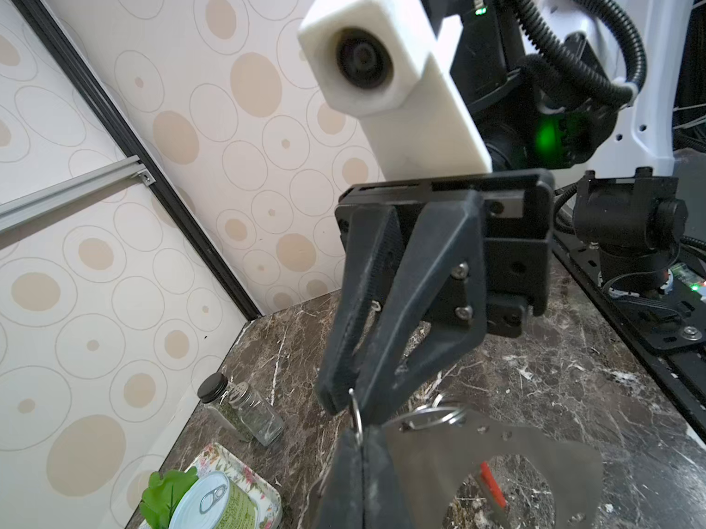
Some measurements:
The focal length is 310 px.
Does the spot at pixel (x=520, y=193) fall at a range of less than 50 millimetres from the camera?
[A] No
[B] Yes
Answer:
[A]
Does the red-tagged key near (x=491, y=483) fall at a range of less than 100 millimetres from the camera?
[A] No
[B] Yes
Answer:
[A]
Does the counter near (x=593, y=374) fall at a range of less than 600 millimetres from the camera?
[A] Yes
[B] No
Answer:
[A]
